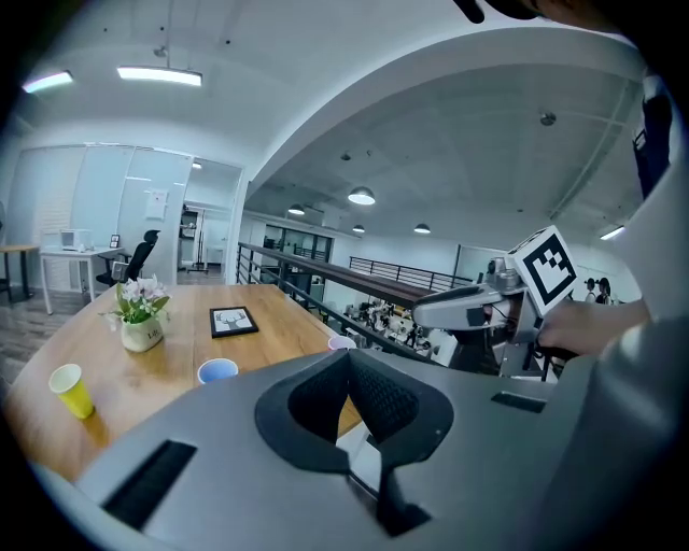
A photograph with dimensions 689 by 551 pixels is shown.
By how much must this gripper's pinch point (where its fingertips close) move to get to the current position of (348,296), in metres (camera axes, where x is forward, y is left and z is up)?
(6.783, -0.128, -1.038)

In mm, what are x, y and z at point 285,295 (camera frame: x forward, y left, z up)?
(952, 362, -149)

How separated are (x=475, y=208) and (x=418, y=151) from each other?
2.967m

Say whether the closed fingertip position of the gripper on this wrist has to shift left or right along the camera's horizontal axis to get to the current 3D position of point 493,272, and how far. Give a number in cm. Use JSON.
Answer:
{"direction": "right", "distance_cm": 18.0}

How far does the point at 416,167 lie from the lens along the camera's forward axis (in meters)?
3.340

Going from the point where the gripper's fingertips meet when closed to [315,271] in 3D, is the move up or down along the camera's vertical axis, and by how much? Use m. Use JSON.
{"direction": "up", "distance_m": 0.050}

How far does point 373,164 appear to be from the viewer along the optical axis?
355.3 centimetres

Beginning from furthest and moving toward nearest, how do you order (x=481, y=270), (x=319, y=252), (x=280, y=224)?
(x=319, y=252) → (x=280, y=224) → (x=481, y=270)

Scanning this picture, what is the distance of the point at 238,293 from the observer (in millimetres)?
808

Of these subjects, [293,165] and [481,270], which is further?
[481,270]

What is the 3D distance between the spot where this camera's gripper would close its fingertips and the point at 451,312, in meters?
0.108

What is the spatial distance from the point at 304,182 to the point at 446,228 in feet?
16.638

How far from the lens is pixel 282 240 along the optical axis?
609.9cm

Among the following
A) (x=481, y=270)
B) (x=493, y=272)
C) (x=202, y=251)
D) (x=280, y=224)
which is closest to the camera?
(x=493, y=272)

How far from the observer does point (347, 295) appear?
22.668ft

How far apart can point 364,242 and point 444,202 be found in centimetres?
346.7

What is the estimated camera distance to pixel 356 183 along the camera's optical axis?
15.016 ft

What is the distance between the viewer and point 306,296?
1.021 meters

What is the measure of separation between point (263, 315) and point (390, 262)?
20.387 ft

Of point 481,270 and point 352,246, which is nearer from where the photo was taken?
point 481,270

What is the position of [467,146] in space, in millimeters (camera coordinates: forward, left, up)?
(2207, -2358, 2396)

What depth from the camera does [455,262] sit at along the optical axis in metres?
5.083

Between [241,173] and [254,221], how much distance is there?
10.617ft

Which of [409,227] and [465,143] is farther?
[409,227]

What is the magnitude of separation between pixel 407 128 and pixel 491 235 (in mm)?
4142

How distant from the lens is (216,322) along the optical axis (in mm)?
474

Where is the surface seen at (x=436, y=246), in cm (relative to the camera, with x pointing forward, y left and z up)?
(542.2, -332.6, 88.0)
